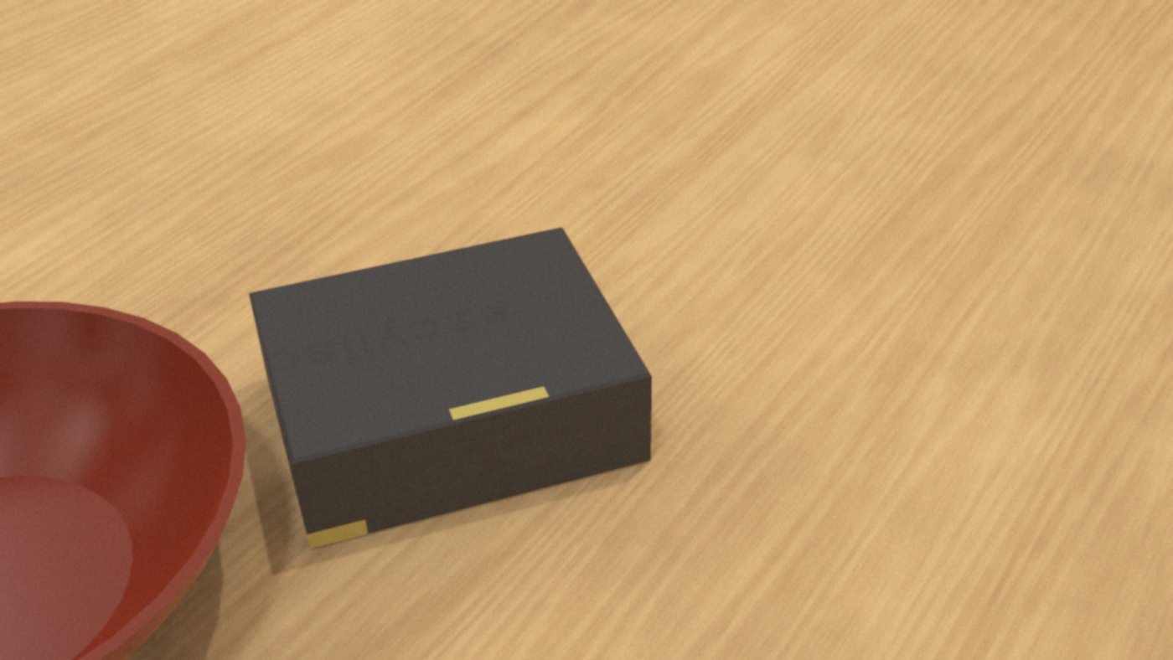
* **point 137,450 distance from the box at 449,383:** 0.082 m
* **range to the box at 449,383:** 0.331 m
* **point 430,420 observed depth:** 0.320 m
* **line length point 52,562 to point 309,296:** 0.092 m
